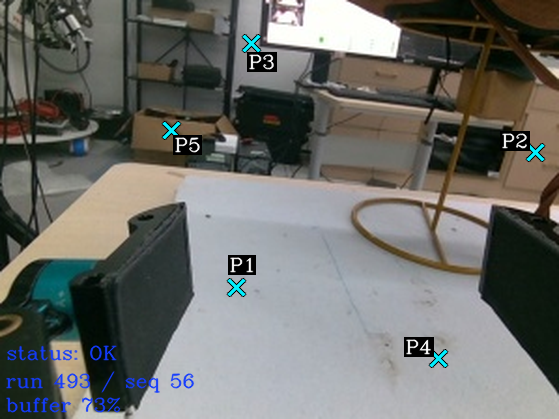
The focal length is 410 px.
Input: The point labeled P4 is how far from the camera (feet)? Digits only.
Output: 0.8
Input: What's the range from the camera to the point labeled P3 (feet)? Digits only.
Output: 10.4
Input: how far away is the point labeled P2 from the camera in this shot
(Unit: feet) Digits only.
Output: 9.3
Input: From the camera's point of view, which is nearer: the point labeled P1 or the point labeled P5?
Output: point labeled P1
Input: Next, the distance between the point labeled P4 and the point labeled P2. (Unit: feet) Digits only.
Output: 10.4
